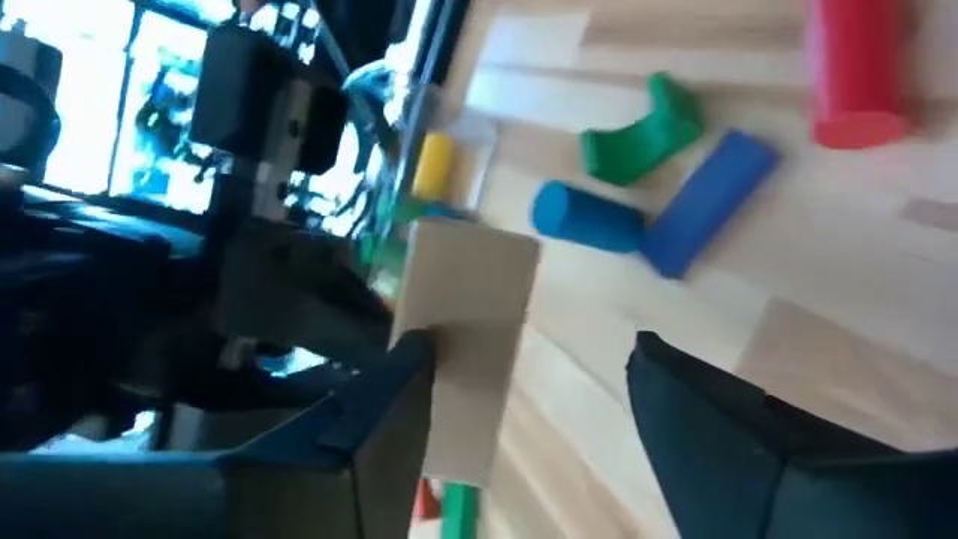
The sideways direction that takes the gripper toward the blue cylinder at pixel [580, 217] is right.
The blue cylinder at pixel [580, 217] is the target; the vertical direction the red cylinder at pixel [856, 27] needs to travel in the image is down.
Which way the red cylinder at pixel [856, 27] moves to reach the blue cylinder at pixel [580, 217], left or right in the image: left.
